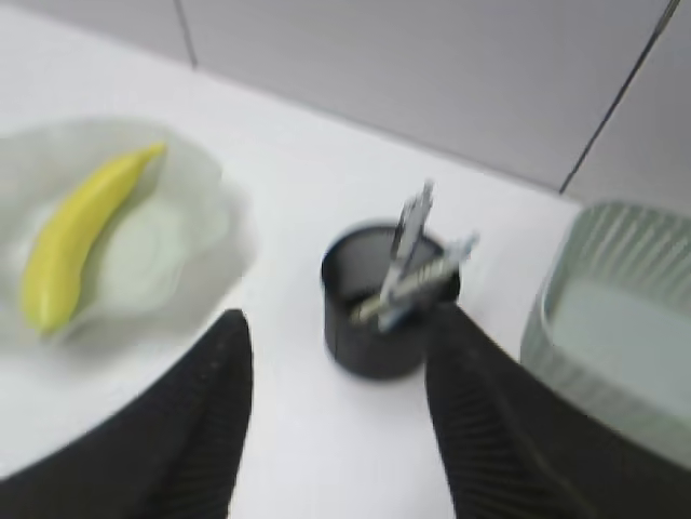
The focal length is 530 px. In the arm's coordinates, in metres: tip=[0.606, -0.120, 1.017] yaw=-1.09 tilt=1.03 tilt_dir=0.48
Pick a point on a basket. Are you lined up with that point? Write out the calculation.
Basket: at (615, 323)
Where the gripper would land if it went straight down: (340, 507)
Gap right in the image: about 0.203 m
Gap up in the image: about 0.119 m
Image right, in the arm's axes = (cos(yaw), sin(yaw)) = (cos(-1.09), sin(-1.09)) = (0.462, -0.887)
Image up, in the arm's axes = (-sin(yaw), cos(yaw)) = (0.887, 0.462)
Move = gap right * image right + gap up * image up = 0.203 * (0.462, -0.887) + 0.119 * (0.887, 0.462) = (0.199, -0.125) m
Goal = tip + move = (0.606, -0.120) + (0.199, -0.125) = (0.805, -0.245) m
Distance to move = sqrt(0.199^2 + (-0.125)^2) = 0.235 m
Lined up (within 0.02 m)? 0.235 >= 0.02, so no
